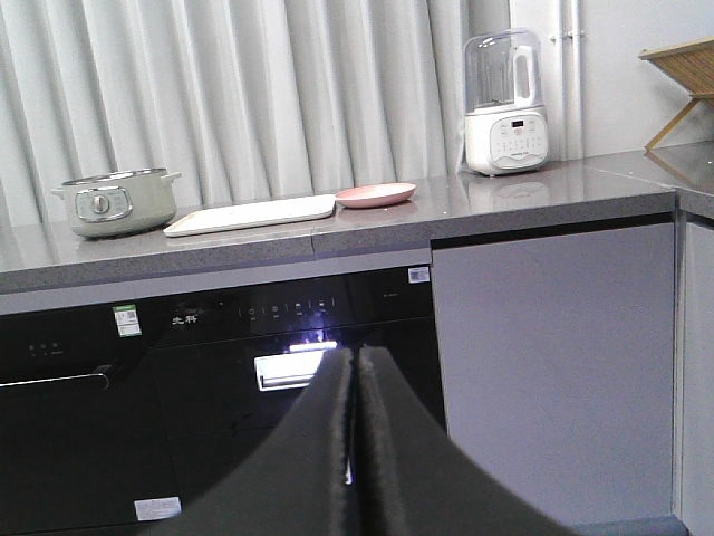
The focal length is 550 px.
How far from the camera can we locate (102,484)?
1221 millimetres

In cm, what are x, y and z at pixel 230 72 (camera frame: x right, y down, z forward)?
(-37.0, -52.1, 161.7)

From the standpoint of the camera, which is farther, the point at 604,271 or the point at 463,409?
the point at 463,409

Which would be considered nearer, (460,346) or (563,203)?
(563,203)

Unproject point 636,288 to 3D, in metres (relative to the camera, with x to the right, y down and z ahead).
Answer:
(0.548, 0.074, 1.096)

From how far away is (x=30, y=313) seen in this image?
1.12 m

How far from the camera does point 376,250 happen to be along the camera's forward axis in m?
1.08

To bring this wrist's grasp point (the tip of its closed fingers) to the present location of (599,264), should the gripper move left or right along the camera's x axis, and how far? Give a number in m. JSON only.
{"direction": "right", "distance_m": 0.471}

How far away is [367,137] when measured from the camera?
1675 millimetres

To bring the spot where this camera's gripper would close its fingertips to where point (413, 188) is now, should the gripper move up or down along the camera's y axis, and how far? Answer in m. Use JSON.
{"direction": "up", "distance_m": 0.176}

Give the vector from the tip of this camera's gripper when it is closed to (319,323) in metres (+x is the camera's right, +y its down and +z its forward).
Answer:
(-0.077, 0.118, 1.009)

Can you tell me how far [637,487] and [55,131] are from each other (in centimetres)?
186.9

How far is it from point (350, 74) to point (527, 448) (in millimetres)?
1110

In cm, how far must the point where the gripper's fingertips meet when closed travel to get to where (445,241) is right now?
97.7

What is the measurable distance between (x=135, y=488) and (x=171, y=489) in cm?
7.7

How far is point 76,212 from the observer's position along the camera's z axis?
1.32 m

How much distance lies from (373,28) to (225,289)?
89.8 cm

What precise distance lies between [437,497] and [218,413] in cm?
118.1

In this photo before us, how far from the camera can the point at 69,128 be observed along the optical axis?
5.705 feet

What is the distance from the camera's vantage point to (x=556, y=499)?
1235 millimetres

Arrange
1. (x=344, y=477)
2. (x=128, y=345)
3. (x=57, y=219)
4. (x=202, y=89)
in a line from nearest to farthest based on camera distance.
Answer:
(x=344, y=477) → (x=128, y=345) → (x=202, y=89) → (x=57, y=219)

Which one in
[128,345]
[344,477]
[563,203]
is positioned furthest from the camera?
[128,345]

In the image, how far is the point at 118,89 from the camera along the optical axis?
1707 millimetres

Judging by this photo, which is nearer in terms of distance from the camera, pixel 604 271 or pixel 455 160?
pixel 604 271

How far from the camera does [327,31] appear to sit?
1.56 meters

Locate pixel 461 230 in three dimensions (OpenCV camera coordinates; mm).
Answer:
(200, -39, 1064)
